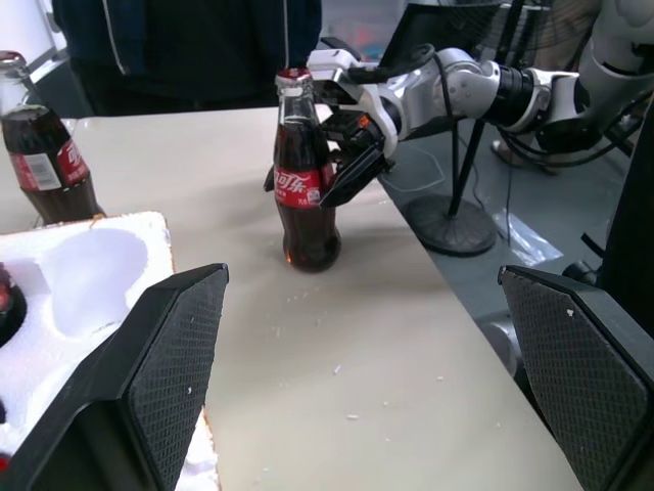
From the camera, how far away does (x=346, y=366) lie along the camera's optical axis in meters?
0.314

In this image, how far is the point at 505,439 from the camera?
0.278 metres

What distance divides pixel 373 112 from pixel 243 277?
0.638 feet

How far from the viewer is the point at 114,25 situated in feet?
2.345

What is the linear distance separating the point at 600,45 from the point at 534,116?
85 millimetres

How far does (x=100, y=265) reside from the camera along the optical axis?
253 millimetres

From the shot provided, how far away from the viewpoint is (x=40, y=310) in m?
0.246

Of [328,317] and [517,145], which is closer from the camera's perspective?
[328,317]

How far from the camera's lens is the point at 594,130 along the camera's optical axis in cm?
39.1

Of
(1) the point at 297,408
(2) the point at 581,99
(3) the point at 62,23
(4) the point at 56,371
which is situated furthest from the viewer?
(3) the point at 62,23

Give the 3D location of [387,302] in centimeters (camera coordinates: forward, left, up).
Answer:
(36.9, -5.8, -5.1)

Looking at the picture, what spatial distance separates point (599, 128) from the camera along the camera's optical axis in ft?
1.280

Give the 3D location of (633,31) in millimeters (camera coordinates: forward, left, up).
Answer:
(304, -236, 164)

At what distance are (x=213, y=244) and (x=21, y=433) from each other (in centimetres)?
25.7

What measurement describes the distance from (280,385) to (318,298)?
9.3cm

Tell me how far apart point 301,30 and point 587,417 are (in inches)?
35.23

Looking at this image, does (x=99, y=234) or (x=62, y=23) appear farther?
(x=62, y=23)

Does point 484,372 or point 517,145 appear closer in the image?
point 484,372

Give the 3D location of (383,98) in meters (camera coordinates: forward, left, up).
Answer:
(0.386, -0.057, 0.141)

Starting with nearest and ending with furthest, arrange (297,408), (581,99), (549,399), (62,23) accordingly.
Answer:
1. (549,399)
2. (297,408)
3. (581,99)
4. (62,23)

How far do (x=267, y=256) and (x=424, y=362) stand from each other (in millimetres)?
181

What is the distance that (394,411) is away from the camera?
0.289 metres

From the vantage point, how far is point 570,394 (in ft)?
0.242
